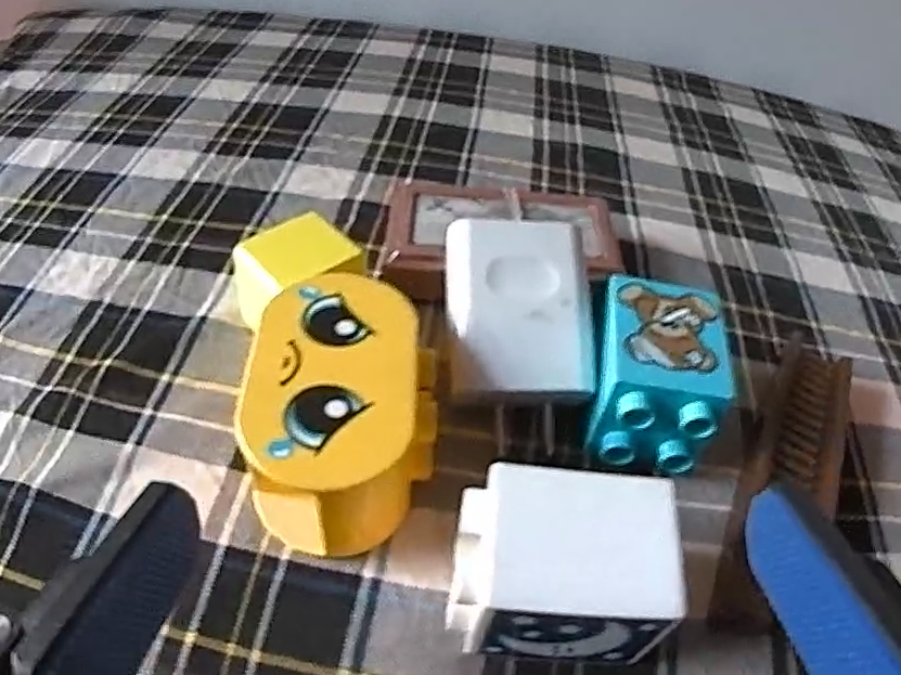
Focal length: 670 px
Query: For the part of the plaid cloth near (58,232) to be kept by the crop, which half of the frame should be trimmed off, right or left?
Result: Right
Query: Would a depth camera at this viewpoint give the white moon block near (565,562) a lesser depth reading than the small yellow cube near (291,259)?
Result: Yes
Query: If the robot turns its camera a little to the right, does the small yellow cube near (291,259) move toward the middle of the view?
Result: No
Query: If the plain white block near (516,319) started tipping sideways toward the small yellow cube near (291,259), which side of the plain white block near (516,319), left or right as the camera sees it, would need a brace?
Result: Left
Query: To push the plaid cloth near (58,232) aside, should the gripper travel along the left or right part of the frame?
Result: Left
Query: If a cursor that belongs on the white moon block near (565,562) sat on the yellow face block near (334,405) instead, which way would it be off, left or right?
Result: Left
